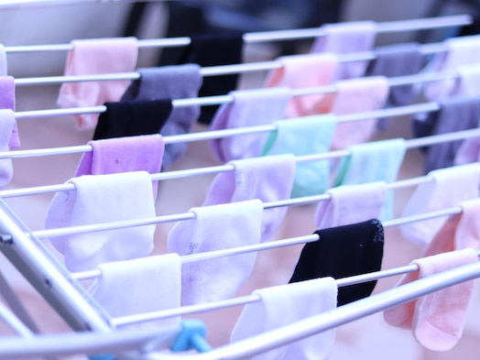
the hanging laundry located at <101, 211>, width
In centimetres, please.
I'd put it at 8.3 centimeters.
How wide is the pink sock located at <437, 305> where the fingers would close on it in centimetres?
7.0 centimeters or so.
